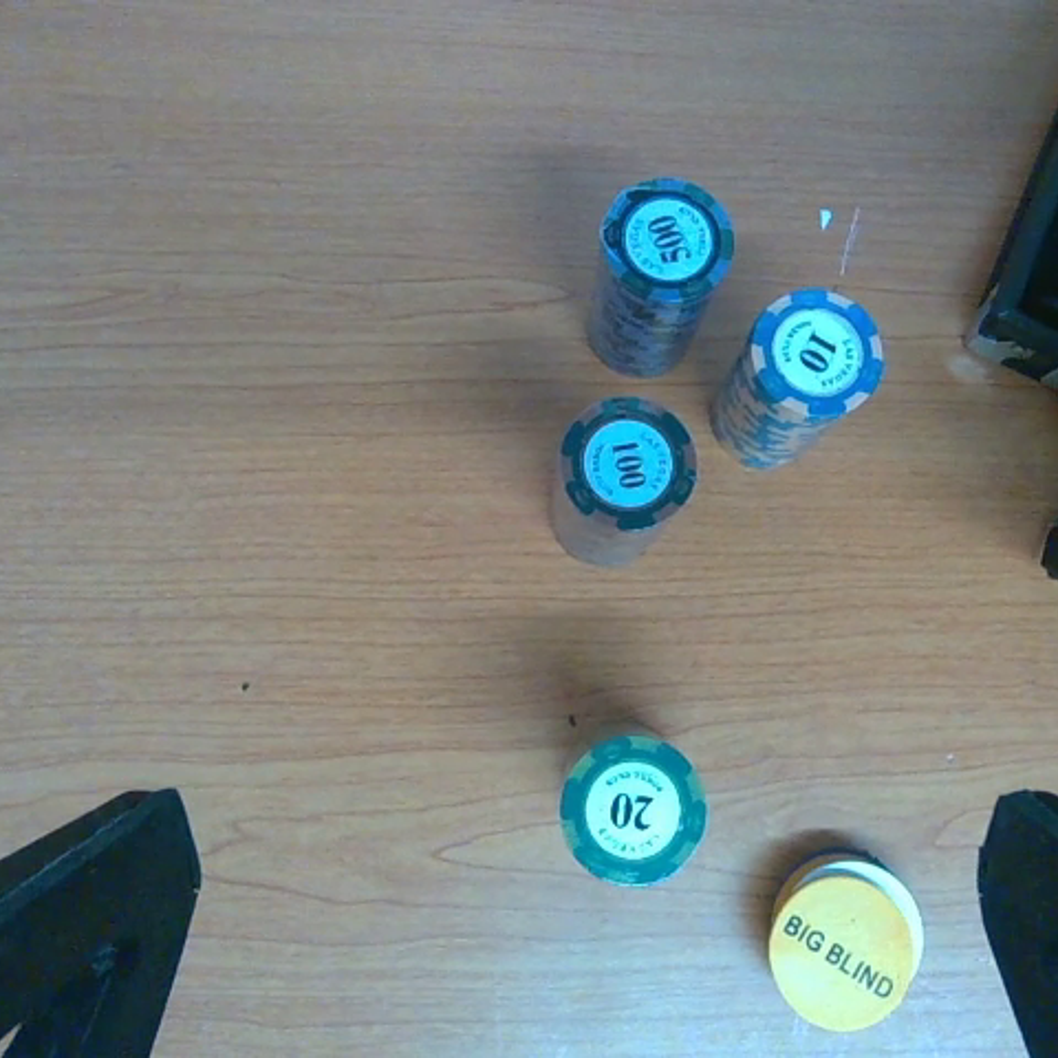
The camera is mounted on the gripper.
Find the true width of the orange BIG BLIND disc at (845,953).
[a] 2.5cm
[b] 4.9cm
-> b
Along the viewing direction, how far away is the orange BIG BLIND disc at (845,953)?
[a] 6.7cm
[b] 3.3cm
[c] 13.5cm
[d] 27.6cm
-> d
